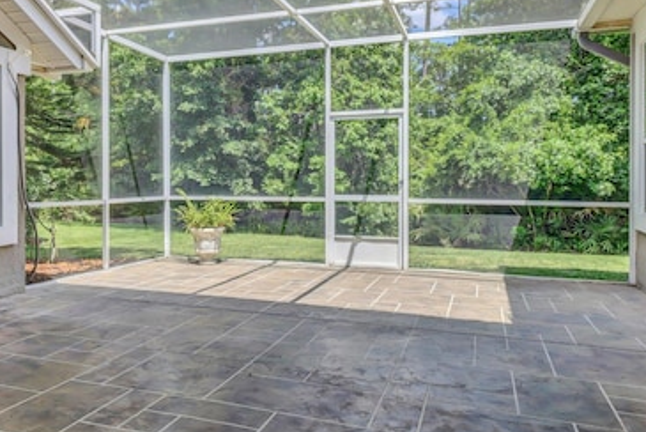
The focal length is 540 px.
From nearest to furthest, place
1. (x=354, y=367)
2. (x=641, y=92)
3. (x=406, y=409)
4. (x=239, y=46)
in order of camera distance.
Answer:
(x=406, y=409)
(x=354, y=367)
(x=641, y=92)
(x=239, y=46)

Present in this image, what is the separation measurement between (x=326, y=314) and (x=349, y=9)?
288cm

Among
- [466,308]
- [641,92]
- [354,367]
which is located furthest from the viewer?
[641,92]

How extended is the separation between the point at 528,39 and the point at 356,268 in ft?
10.8

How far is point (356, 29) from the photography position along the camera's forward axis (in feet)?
19.3

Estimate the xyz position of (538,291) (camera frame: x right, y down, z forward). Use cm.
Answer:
(200, 69, 528)

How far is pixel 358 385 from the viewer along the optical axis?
2837mm

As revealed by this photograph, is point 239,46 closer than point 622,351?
No

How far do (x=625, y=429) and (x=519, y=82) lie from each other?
15.5 feet

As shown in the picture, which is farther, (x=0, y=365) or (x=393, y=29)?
(x=393, y=29)

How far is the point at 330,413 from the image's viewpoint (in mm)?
2489

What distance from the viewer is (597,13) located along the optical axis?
5207mm

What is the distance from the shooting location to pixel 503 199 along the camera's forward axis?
6.26m

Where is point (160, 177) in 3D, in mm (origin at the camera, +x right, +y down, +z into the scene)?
(-2230, -526, 7146)

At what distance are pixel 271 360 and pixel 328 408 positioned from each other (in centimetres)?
71

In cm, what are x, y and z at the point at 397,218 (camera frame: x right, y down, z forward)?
(85, 2, 641)

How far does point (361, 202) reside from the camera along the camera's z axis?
6541mm

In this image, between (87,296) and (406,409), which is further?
(87,296)

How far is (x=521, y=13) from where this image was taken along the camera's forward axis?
5484mm

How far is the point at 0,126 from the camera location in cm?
436

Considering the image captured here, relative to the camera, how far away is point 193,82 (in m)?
7.24

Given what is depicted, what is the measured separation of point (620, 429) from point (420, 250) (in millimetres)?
4009

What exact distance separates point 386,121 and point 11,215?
4.12 meters
